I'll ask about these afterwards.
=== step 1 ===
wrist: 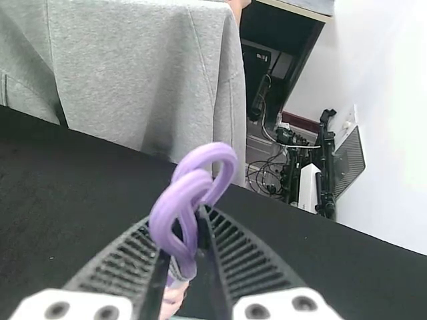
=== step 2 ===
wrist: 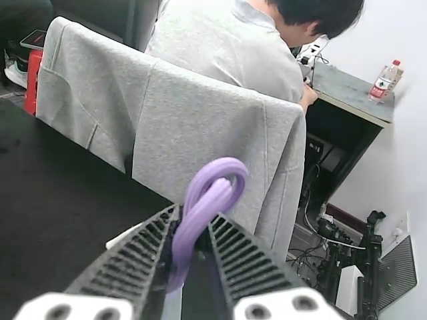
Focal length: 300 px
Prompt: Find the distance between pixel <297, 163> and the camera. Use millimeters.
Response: 575 mm.

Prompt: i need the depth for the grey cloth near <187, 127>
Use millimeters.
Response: 562 mm.

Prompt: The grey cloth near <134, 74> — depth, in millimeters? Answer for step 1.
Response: 526 mm.

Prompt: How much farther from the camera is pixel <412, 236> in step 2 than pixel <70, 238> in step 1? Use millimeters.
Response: 828 mm.

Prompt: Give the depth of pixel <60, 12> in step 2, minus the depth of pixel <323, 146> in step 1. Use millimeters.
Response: 777 mm.

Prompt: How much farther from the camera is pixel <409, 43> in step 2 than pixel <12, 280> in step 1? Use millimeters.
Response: 1278 mm.

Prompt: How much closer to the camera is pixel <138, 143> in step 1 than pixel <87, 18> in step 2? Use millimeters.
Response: 1660 mm.

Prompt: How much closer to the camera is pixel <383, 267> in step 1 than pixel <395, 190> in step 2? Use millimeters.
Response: 1141 mm.

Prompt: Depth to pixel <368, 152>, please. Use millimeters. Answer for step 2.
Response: 1750 mm.

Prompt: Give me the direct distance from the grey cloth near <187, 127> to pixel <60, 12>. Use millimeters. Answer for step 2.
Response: 2303 mm.

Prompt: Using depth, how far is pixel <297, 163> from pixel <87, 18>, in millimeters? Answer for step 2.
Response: 2256 mm.

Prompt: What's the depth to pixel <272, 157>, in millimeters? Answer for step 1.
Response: 1675 mm.

